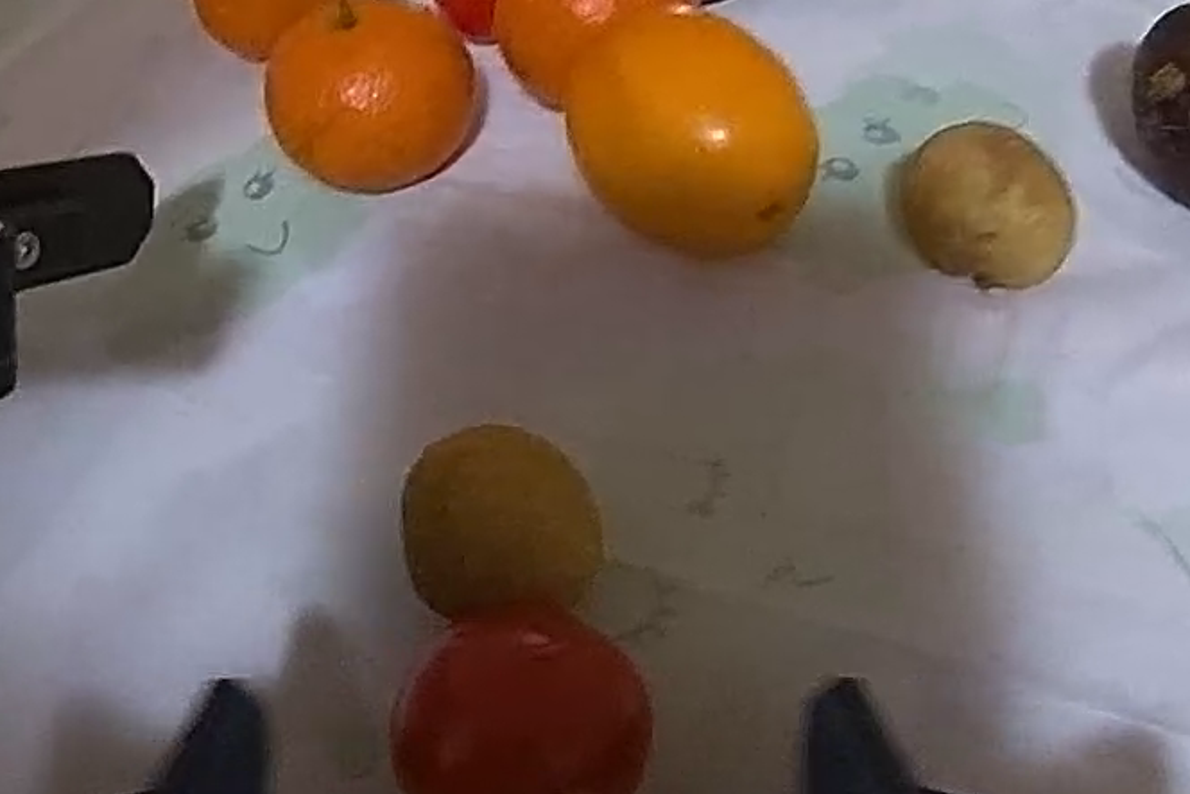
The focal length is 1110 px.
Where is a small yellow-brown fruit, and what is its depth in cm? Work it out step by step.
Location: (499, 520)
Edge pixels: (402, 529), (600, 512)
Size in pixels = sqrt((600 - 402)^2 + (529 - 512)^2) = 199 px
Actual size ≈ 2.4 cm
Distance = focal length * actual size / size in pixels = 1110 * 2.4 / 199 = 13.4 cm
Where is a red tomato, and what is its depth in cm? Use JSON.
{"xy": [518, 733], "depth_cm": 10.9}
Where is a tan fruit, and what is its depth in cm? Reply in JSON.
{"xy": [988, 205], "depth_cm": 15.6}
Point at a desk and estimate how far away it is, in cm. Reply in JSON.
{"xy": [1164, 719], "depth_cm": 12.1}
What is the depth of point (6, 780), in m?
0.138
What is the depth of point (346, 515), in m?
0.159
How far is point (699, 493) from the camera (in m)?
0.153
